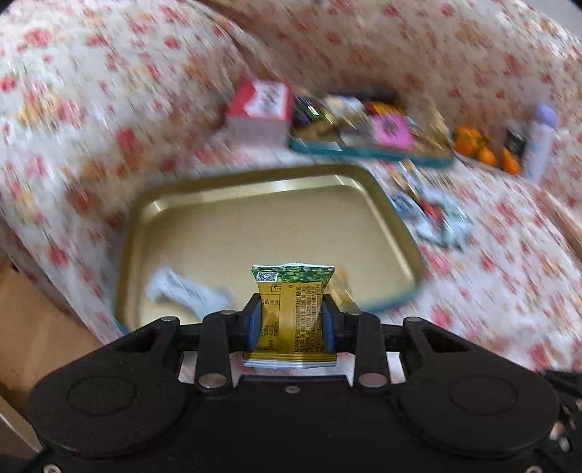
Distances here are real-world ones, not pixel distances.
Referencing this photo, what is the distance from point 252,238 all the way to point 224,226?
3.9cm

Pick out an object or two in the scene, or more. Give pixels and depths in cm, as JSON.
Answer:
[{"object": "white wrapped snack", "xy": [185, 290], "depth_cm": 23.0}, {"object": "yellow-and-green flat snack packet", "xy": [291, 313], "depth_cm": 14.0}, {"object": "floral sofa cover", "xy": [509, 254], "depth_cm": 30.9}]

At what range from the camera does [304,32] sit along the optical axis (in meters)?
0.392

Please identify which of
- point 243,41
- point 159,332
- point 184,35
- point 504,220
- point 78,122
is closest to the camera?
point 159,332

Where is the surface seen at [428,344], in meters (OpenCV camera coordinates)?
(0.042, 0.034, 0.073)

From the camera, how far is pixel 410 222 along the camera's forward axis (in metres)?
0.339

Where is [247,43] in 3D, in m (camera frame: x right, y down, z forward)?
(-0.087, -0.360, 0.406)

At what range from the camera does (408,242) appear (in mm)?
286

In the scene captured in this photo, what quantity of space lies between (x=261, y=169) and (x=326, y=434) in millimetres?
330

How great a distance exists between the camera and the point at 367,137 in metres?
0.407

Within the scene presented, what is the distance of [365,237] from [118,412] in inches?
12.09

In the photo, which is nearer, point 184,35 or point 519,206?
point 184,35

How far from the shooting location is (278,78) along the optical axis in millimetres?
483

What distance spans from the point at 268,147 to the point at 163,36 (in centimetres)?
25.2

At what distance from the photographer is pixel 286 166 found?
1.149 feet

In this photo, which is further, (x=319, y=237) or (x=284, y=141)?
(x=284, y=141)

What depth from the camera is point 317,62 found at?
1.552 feet

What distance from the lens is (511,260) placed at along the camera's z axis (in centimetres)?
30.2
